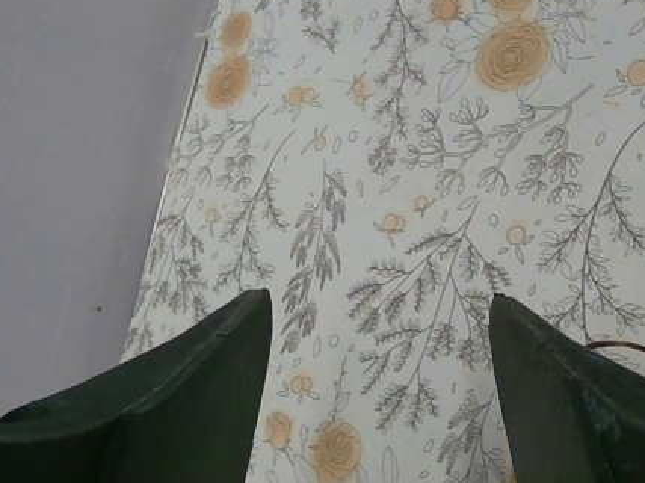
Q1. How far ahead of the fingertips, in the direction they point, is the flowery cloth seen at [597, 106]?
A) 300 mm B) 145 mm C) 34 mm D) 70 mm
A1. B

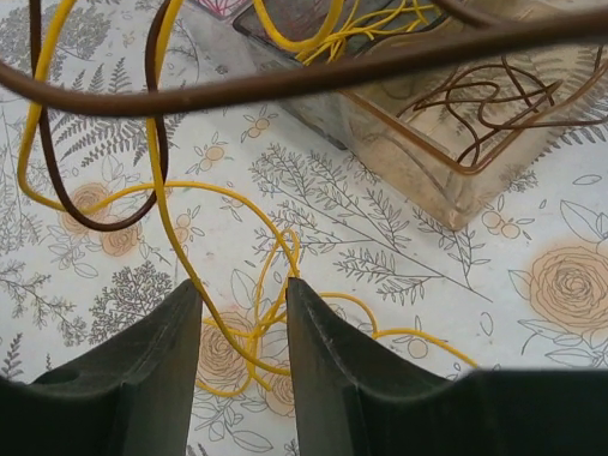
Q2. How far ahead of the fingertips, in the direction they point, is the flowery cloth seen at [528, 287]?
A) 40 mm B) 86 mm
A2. A

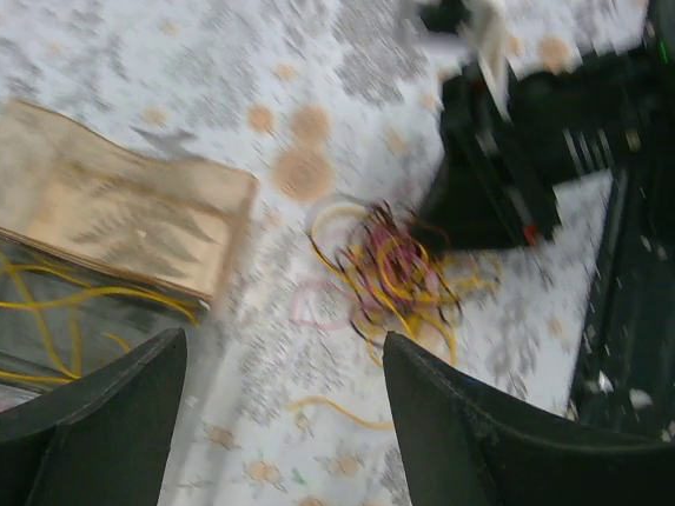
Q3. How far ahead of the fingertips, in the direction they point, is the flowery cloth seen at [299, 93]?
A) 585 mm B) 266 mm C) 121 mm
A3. B

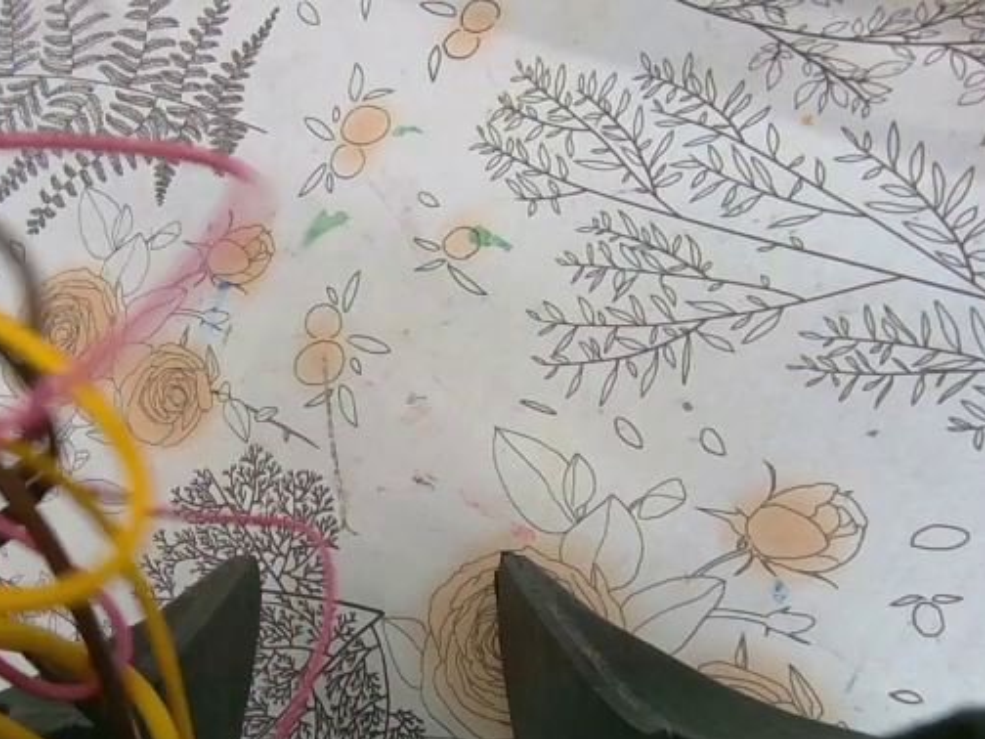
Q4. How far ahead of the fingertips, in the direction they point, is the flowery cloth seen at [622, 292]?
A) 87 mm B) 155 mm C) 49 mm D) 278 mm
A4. C

